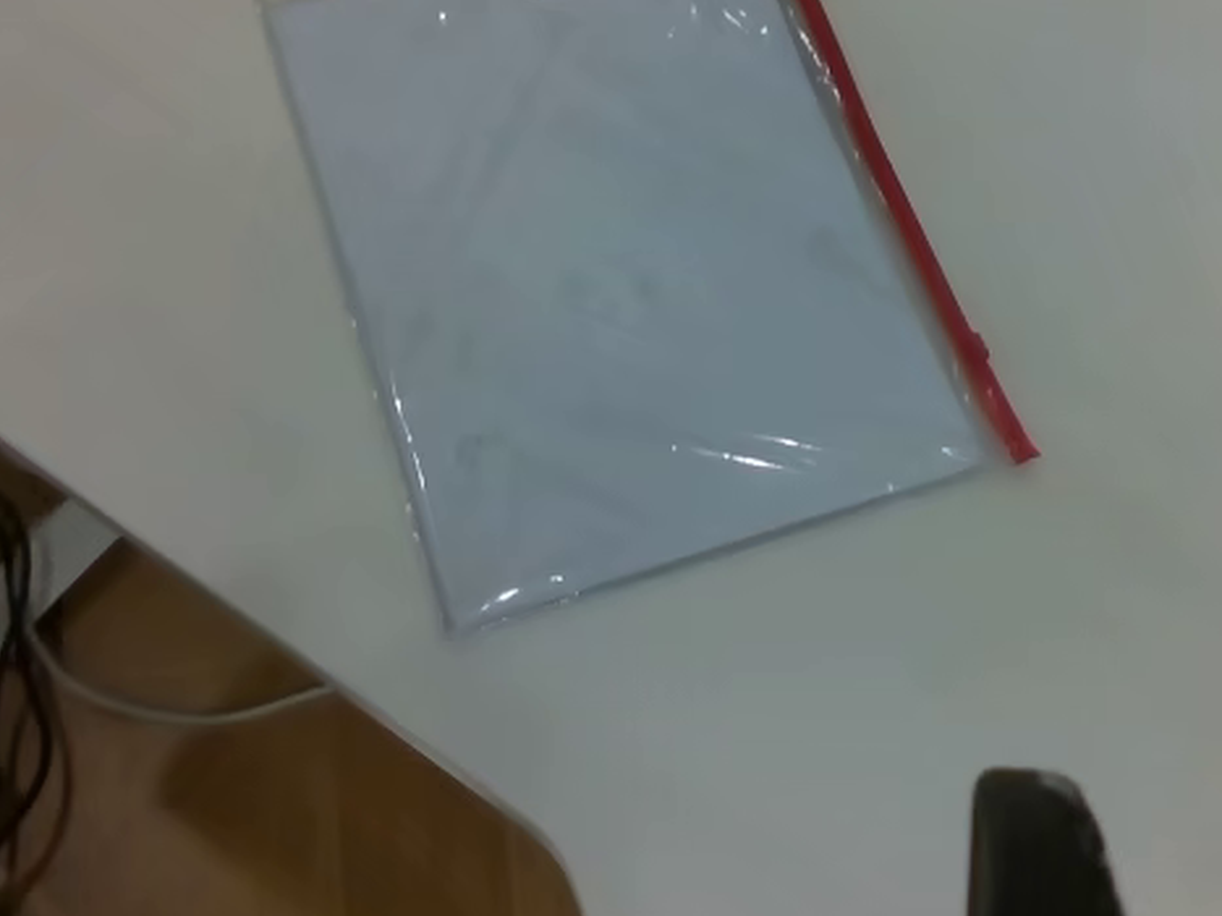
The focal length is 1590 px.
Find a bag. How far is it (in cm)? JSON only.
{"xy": [629, 247], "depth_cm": 65.7}
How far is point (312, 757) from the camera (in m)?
1.395
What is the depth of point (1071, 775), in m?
0.568
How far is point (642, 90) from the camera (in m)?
0.691
